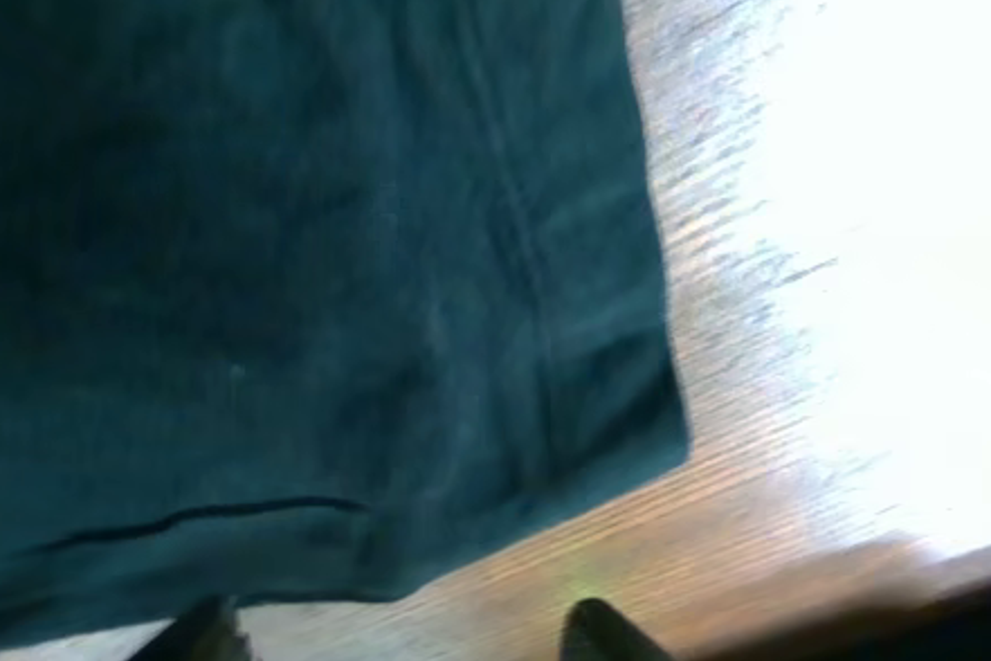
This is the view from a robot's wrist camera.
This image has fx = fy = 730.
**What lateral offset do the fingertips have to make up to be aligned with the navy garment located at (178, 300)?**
40 millimetres to the left

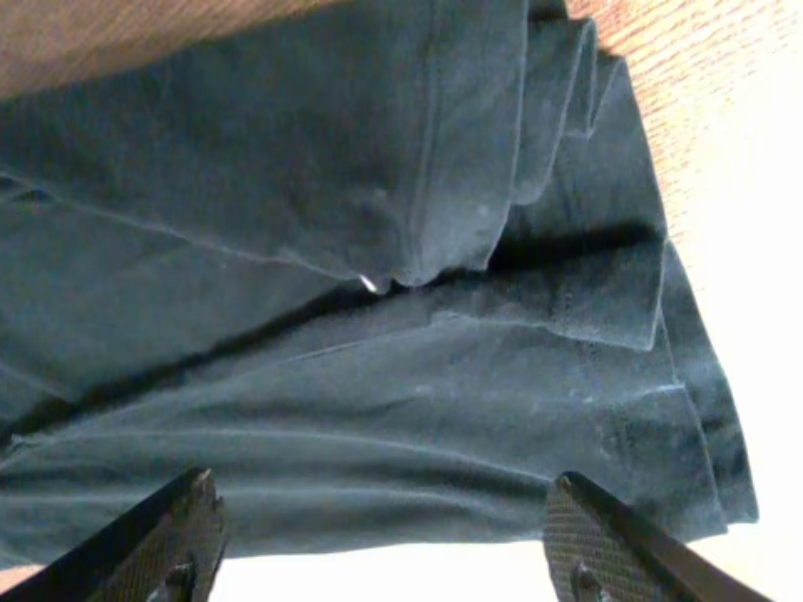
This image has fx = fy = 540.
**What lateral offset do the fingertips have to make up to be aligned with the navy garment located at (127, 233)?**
100 millimetres to the left

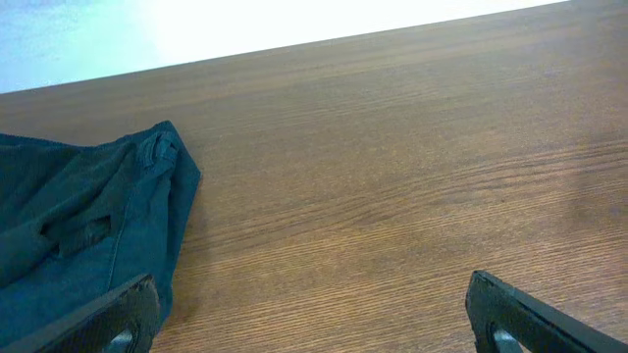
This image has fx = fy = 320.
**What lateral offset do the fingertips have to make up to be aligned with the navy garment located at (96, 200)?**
174 millimetres to the left

